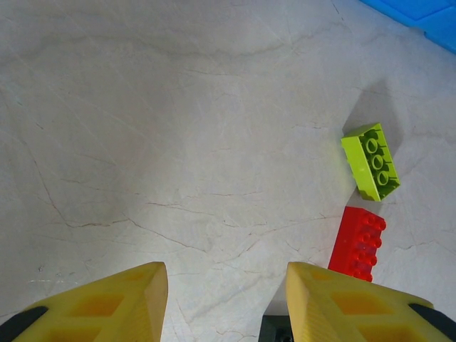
<question>Taking max over x of the image's centre point and the red lego seen at <353, 258>, which would be picked, the object or the centre?</question>
<answer>the object</answer>
<question>From the wrist camera's view, on which side of the gripper, left or right, could another object sit while sharing the red lego seen at <353, 258>'s side?</question>
<answer>right</answer>
<question>With y pointing up, when moving the mouse from the red lego seen at <353, 258> to the green lego seen at <369, 158>, is the vertical offset negative or positive?</question>
<answer>positive</answer>
<question>To set a sponge in the same half of the image as the green lego seen at <369, 158>, should the robot put it in the left or right half?</question>
<answer>right</answer>
